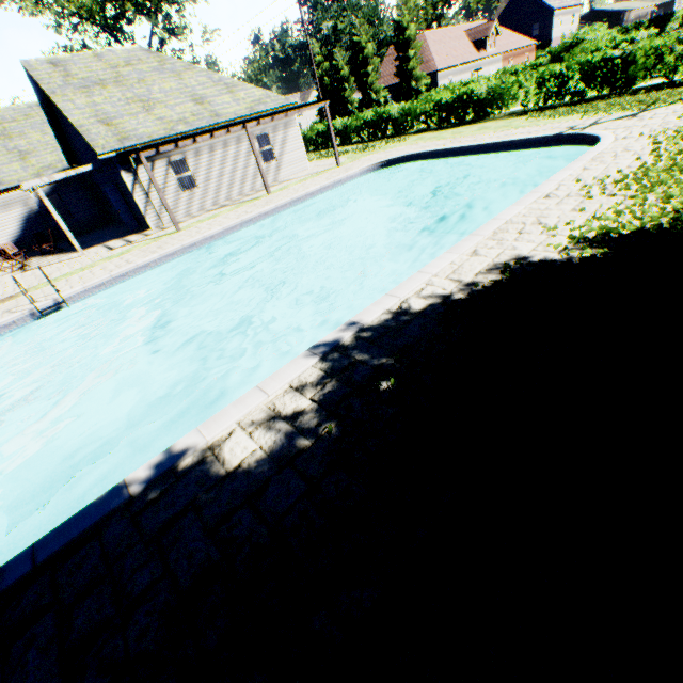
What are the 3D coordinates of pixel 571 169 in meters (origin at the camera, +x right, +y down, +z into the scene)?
(5.69, -4.26, 8.45)

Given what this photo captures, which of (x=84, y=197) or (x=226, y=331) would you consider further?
(x=84, y=197)

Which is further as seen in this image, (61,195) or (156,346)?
(61,195)

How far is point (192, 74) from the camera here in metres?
18.4

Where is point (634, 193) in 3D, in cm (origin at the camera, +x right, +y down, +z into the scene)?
(552, -279, 644)

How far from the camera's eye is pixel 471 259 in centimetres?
583

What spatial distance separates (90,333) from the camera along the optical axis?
11.0m

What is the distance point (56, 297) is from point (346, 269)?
31.5 feet

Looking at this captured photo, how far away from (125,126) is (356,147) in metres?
14.6

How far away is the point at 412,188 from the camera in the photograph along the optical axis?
687 inches

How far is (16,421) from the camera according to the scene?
7.64m

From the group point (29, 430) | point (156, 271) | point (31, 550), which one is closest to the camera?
point (31, 550)

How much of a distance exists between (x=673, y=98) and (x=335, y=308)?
14.2m

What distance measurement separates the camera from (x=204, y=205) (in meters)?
18.0

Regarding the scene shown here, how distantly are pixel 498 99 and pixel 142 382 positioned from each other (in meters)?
23.0

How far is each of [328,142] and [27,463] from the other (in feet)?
104

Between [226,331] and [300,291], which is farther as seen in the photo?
[300,291]

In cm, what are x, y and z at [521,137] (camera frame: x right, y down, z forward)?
(709, -806, 1347)

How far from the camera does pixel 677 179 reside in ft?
20.9

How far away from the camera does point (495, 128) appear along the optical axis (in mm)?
16781

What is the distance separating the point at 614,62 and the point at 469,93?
22.6 feet

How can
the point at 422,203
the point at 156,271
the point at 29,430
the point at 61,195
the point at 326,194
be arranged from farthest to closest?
the point at 61,195
the point at 422,203
the point at 326,194
the point at 156,271
the point at 29,430

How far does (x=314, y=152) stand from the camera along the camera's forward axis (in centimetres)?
3080
